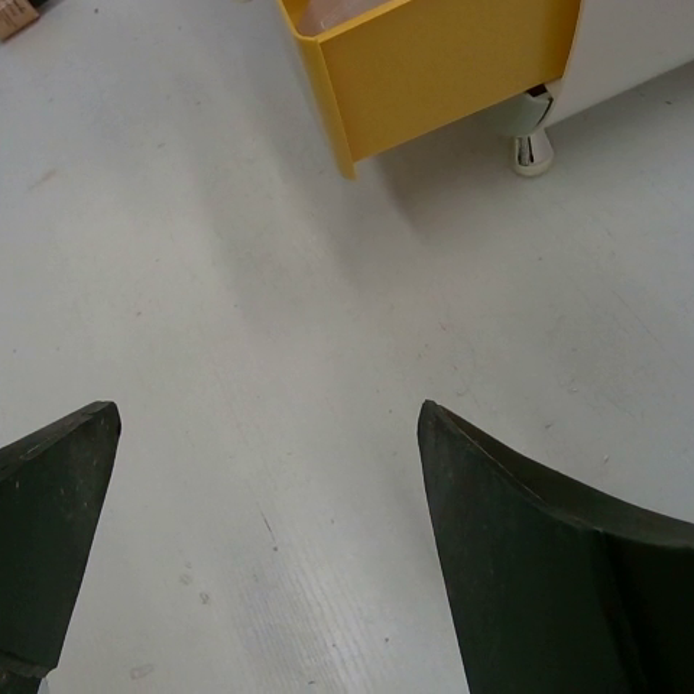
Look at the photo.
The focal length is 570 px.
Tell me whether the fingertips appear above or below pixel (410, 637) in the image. Above.
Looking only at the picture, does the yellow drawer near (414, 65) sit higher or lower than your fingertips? Higher.
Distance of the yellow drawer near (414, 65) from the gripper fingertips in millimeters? 152 mm.
